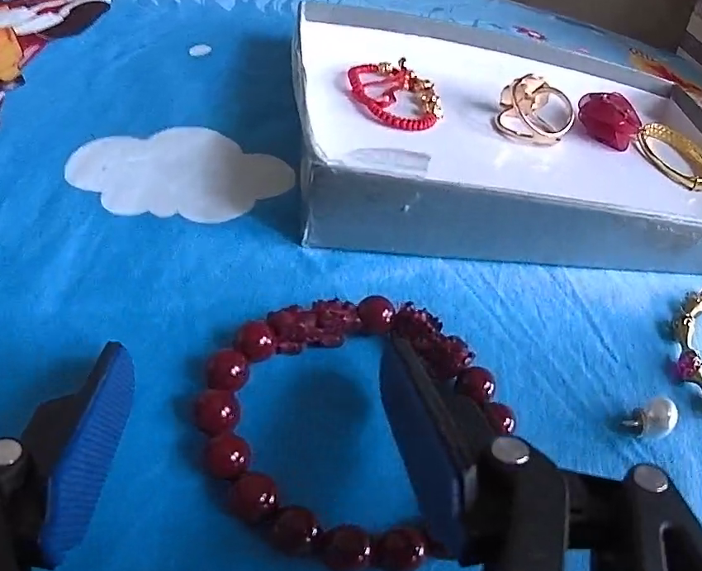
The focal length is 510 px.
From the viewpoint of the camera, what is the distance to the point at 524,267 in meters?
0.182

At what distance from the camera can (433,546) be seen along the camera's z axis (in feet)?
0.343

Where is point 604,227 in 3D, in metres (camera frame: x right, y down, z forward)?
(0.094, -0.018, 0.170)

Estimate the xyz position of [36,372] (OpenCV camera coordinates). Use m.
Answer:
(-0.081, 0.025, 0.115)

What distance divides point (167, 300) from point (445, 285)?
0.089 m

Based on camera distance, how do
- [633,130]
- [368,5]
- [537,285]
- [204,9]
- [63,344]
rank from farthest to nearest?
[368,5] → [204,9] → [633,130] → [537,285] → [63,344]

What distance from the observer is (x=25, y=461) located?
0.209ft

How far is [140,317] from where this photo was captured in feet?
0.441

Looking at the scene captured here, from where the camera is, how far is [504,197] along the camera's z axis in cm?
15.5

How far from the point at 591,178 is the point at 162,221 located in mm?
204

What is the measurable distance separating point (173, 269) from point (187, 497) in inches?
2.81

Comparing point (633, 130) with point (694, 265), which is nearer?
point (694, 265)

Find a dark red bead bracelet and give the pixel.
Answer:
[334,427]

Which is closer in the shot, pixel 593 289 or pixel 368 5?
pixel 593 289

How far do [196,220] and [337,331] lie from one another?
6.4cm

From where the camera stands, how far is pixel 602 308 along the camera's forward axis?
6.91 inches

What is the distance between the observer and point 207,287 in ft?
0.484

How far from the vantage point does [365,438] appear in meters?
0.126
